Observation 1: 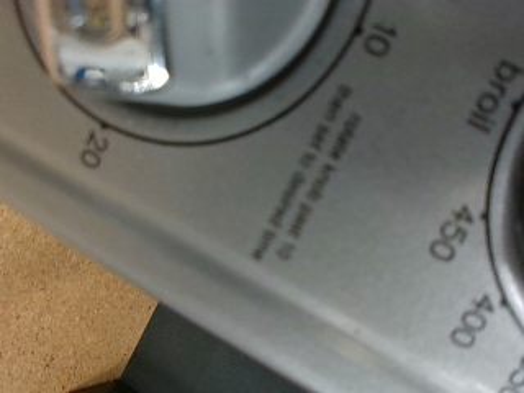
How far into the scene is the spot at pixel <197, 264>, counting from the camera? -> 59mm, roughly.
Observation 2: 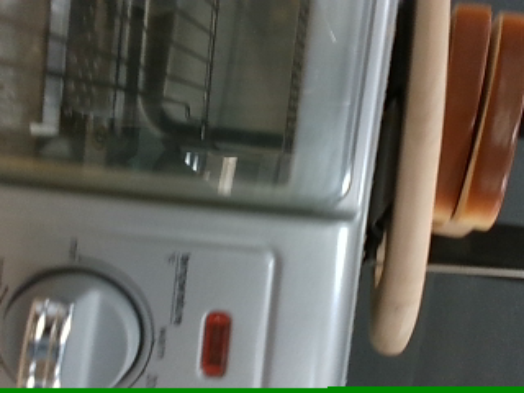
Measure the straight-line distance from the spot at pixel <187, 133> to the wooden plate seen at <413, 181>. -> Roughly 74mm in a straight line.
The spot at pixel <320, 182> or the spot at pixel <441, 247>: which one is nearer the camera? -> The nearer one is the spot at pixel <320, 182>.
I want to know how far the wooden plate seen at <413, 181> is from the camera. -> Looks like 164mm.
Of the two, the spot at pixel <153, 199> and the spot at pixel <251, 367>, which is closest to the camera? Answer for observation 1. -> Going with the spot at pixel <153, 199>.
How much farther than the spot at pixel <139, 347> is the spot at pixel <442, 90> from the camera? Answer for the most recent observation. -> by 31mm
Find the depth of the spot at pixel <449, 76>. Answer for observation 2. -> Somewhere near 182mm.
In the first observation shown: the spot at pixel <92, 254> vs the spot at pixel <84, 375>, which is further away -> The spot at pixel <84, 375> is more distant.
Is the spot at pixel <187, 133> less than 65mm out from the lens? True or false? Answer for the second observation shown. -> False
